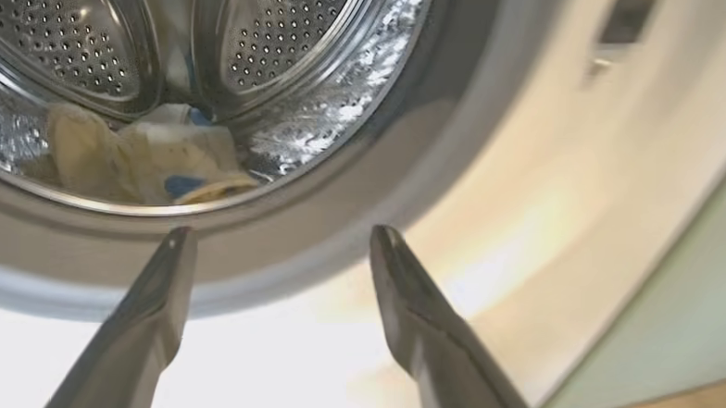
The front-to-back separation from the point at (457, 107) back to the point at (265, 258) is 4.0 centimetres.
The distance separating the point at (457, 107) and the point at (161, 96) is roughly 40.8 centimetres.
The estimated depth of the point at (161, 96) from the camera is 49.4 centimetres.
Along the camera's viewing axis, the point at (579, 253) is 27.7 centimetres out.
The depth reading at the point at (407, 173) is 22.5 centimetres.
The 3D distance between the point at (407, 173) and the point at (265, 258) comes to 9.0 centimetres.
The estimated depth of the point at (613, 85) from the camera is 22.5 centimetres.
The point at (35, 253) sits 22.0 centimetres from the camera.
